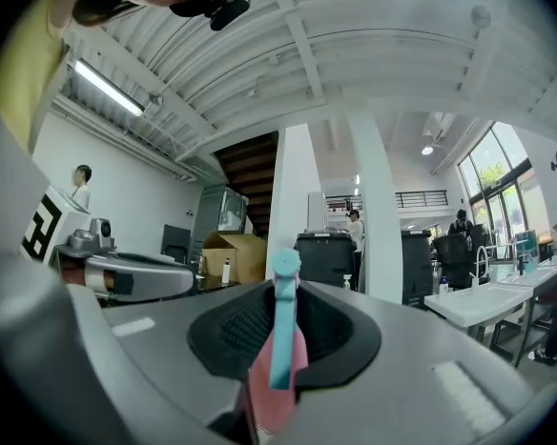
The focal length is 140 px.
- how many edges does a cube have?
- 12 edges
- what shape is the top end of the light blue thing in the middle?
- it's rounded, like a little knob.
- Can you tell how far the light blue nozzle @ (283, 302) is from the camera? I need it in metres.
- 0.090 m
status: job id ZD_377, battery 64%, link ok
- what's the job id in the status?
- it's ZD_377
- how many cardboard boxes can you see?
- just one
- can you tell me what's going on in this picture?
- it's a wide fisheye view of a bright workshop-like room with a light blue and pink object held up close in the middle, and a few people, a cardboard box and a white sink further back.
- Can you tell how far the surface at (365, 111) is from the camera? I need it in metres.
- 0.953 m
